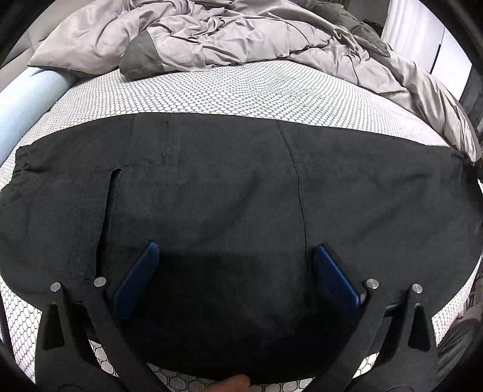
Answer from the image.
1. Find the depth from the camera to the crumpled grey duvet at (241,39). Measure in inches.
14.5 in
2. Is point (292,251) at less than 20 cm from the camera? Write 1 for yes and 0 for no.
1
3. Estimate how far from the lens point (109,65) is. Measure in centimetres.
32.6 cm
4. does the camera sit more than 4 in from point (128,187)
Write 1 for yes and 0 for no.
1
